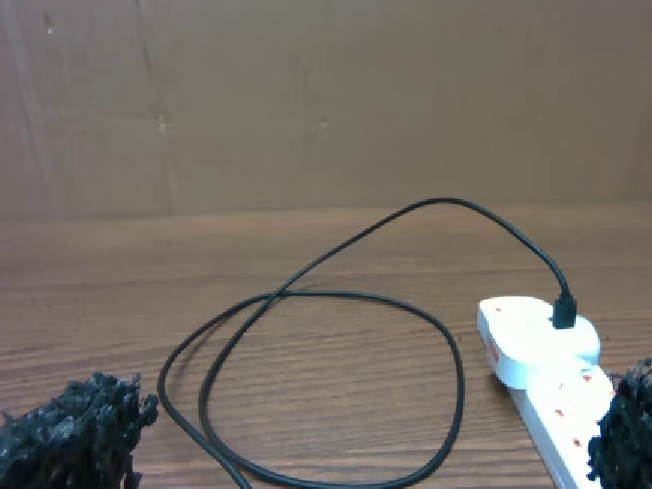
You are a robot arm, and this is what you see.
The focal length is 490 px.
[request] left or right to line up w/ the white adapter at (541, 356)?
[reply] Right
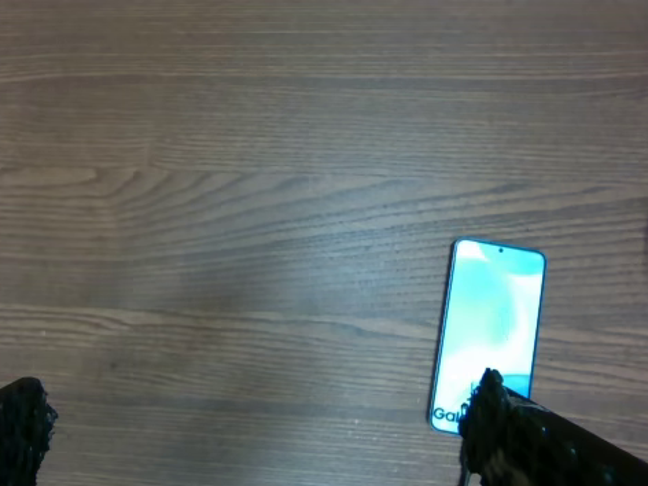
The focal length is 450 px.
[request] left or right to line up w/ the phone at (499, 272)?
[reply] Right
